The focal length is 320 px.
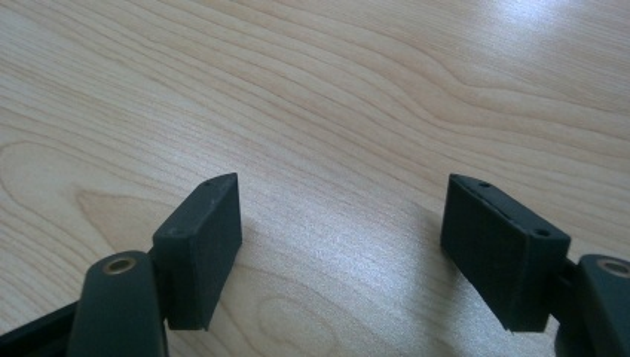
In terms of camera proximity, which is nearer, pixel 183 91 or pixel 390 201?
pixel 390 201

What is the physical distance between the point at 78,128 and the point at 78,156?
1.5 cm

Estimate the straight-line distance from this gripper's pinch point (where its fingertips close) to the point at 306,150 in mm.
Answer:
24

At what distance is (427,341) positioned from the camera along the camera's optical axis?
3.62 inches

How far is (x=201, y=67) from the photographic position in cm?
14.7

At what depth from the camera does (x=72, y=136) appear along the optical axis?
12.8 centimetres

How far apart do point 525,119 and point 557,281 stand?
0.091 meters

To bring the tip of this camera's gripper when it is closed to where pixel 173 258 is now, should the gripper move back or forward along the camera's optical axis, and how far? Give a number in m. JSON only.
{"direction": "back", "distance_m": 0.049}

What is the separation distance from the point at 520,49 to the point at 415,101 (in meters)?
0.065

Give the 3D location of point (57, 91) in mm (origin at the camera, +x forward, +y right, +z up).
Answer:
(139, -112, 38)

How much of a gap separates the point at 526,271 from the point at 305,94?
10.3 cm

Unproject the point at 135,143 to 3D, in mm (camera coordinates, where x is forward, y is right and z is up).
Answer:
(126, -70, 14)

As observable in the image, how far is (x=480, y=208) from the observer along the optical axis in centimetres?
7.6

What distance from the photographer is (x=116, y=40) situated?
6.13 inches

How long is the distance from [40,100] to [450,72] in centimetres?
17.9

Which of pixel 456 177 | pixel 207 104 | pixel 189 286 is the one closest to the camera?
pixel 189 286

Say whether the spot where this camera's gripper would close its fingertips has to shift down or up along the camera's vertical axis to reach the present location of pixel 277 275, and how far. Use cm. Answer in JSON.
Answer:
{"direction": "down", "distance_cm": 2.4}

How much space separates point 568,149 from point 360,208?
8.7cm

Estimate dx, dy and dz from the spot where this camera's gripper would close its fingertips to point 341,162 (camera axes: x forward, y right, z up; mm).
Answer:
(9, 1, 12)

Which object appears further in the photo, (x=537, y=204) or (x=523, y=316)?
(x=537, y=204)

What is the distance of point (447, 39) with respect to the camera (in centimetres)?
15.7

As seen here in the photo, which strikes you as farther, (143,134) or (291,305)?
(143,134)

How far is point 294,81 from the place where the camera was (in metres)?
0.142

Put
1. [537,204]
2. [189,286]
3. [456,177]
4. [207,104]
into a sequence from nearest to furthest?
[189,286] < [456,177] < [537,204] < [207,104]

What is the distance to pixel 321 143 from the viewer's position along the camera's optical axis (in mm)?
126

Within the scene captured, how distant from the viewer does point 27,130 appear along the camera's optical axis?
129 millimetres

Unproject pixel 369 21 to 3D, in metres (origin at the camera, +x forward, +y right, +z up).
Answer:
(0.163, 0.028, 0.079)
